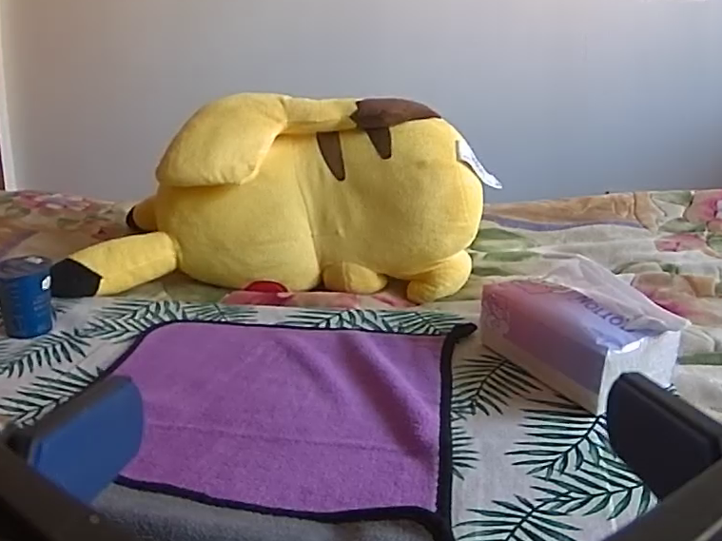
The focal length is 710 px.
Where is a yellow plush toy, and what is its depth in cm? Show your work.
Position in the image: (345, 194)
Endpoints: (273, 280), (275, 95)
Apparent span = √((275 - 273)² + (280 - 95)²) = 185 px
Actual span ≈ 20.8 cm
Depth = focal length · actual span / apparent span = 710 · 20.8 / 185 = 79.8 cm
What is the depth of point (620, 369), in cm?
46.8
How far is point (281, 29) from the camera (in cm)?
173.5
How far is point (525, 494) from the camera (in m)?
0.391
